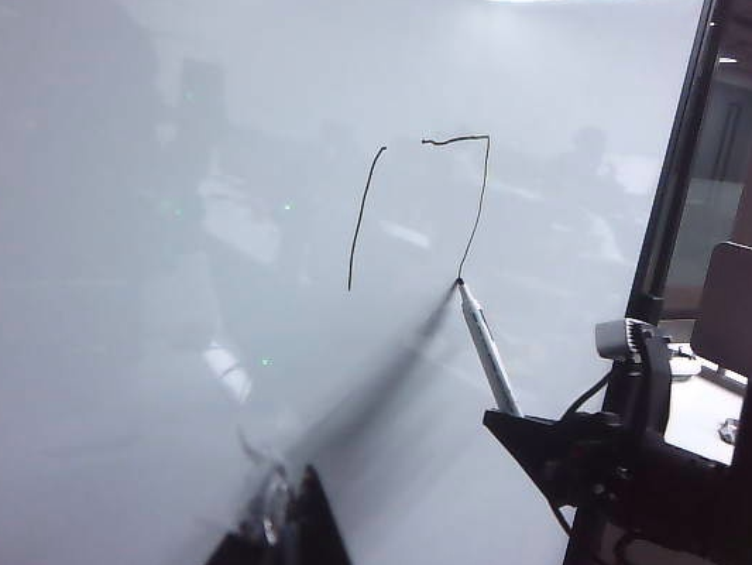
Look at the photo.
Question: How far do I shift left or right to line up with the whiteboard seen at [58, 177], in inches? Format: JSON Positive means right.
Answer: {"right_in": -5.5}

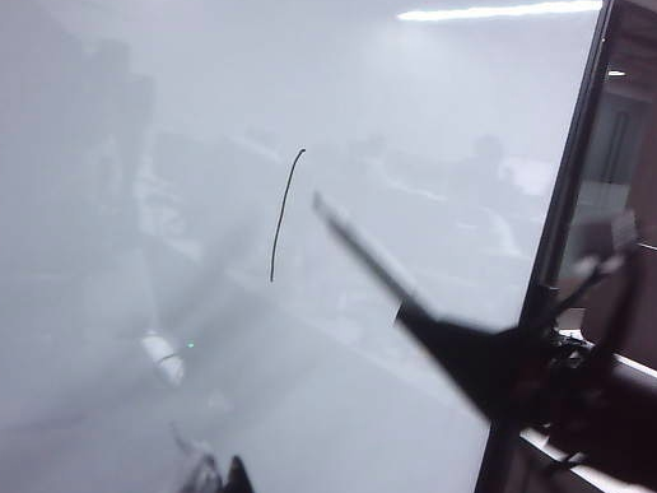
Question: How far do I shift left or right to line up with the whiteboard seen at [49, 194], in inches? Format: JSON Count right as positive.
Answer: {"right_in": -4.8}

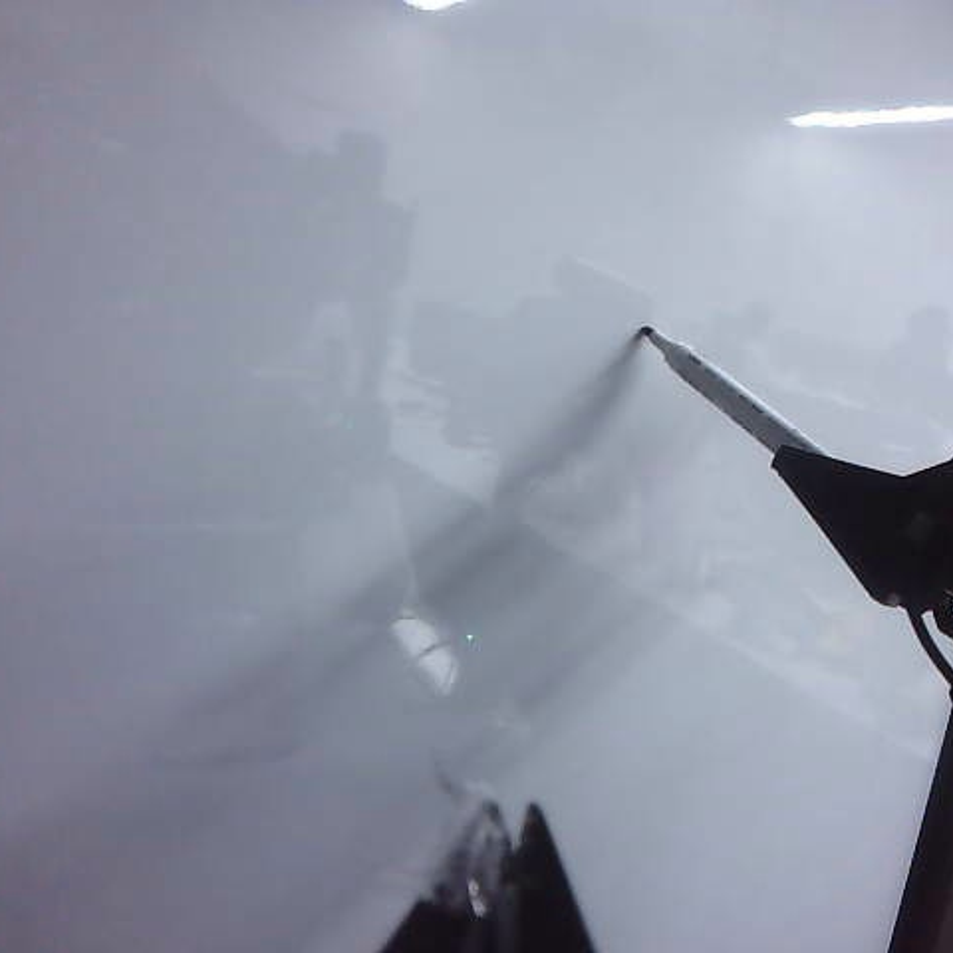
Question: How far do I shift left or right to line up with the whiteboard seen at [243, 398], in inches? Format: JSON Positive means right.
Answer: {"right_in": -4.8}

